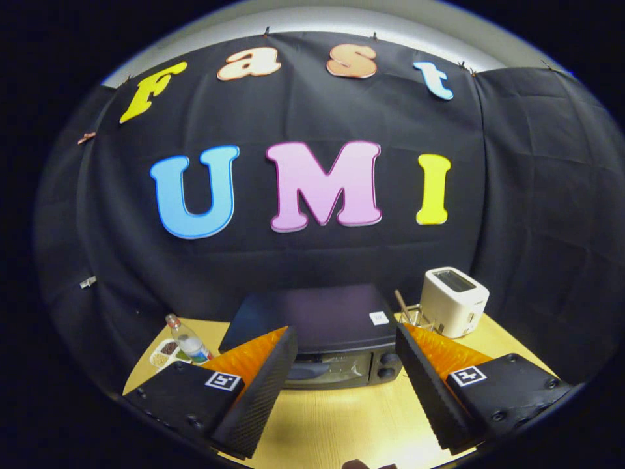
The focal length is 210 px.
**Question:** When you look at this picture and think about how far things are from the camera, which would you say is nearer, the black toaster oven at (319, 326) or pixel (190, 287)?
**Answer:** The nearer one is the black toaster oven at (319, 326).

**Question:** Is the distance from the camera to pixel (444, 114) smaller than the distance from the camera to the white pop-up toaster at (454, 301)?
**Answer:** no

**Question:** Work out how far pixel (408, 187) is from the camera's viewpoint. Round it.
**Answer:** Roughly 69cm.

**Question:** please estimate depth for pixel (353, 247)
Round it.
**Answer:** 72cm or so.

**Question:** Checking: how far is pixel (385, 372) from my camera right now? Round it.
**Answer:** 32cm or so.

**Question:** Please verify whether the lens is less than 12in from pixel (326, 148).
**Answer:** no

